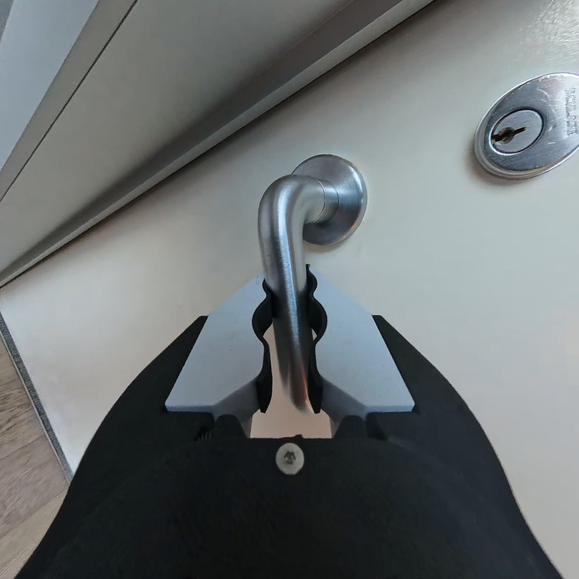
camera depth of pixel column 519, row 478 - 138 mm
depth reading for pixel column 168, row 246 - 229 mm
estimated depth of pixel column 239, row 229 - 184 mm
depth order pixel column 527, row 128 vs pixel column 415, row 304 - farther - pixel column 415, row 304
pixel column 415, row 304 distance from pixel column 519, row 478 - 114 mm
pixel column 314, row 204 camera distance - 112 mm
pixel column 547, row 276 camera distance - 110 mm
